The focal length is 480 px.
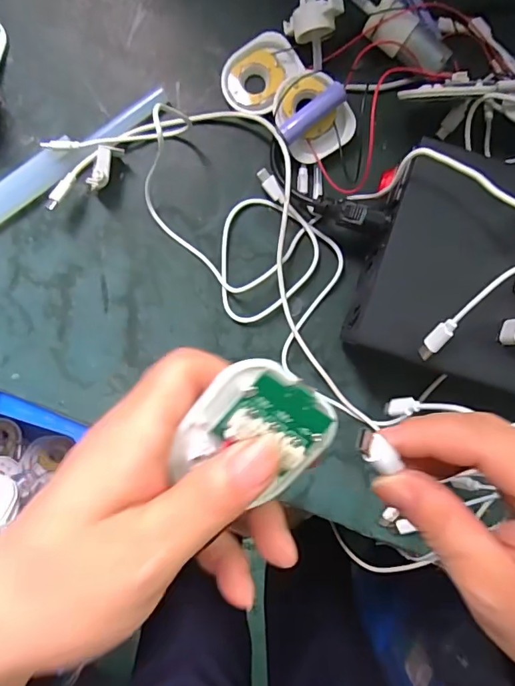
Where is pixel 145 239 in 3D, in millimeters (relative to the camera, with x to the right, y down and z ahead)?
(-84, -77, 356)

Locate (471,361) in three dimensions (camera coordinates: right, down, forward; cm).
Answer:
(12.4, 1.1, 27.5)

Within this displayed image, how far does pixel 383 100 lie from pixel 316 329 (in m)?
0.171

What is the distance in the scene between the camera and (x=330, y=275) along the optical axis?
35.2 centimetres

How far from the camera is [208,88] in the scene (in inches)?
13.70

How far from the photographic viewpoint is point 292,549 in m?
0.169

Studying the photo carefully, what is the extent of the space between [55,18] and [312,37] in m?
0.186

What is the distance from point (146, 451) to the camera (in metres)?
0.144

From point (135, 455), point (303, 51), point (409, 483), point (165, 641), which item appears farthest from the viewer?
point (165, 641)

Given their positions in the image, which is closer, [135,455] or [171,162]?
[135,455]

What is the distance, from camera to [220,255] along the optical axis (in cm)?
35.3

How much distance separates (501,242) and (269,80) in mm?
201

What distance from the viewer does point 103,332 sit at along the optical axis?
1.185ft

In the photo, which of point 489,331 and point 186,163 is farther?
point 186,163

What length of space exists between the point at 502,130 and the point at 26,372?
0.389 metres

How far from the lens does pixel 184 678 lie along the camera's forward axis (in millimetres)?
506

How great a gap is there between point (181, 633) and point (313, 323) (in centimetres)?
42.7

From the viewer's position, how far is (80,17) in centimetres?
34.4

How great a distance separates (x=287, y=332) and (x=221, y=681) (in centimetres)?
42.9

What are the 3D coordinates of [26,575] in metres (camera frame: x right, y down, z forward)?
(-0.062, 0.062, 0.127)

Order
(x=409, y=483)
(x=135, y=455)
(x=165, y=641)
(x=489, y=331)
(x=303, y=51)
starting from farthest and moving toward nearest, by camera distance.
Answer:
(x=165, y=641)
(x=303, y=51)
(x=489, y=331)
(x=409, y=483)
(x=135, y=455)

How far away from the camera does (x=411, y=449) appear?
0.165 metres

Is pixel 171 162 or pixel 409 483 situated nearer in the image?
pixel 409 483
